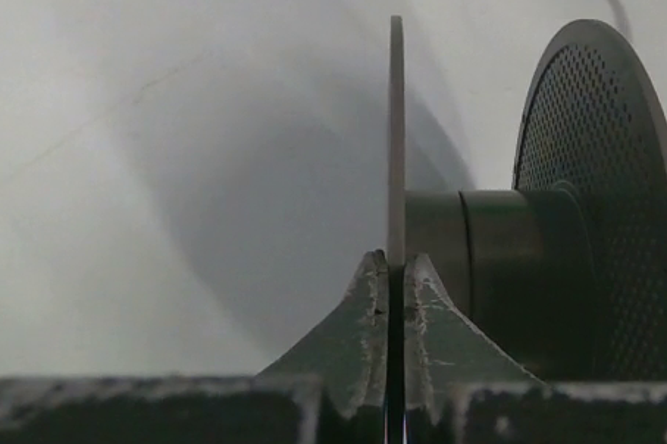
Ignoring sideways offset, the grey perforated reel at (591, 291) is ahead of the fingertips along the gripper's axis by 2.3 centimetres.
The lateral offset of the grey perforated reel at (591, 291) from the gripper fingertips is 6.1 centimetres right.
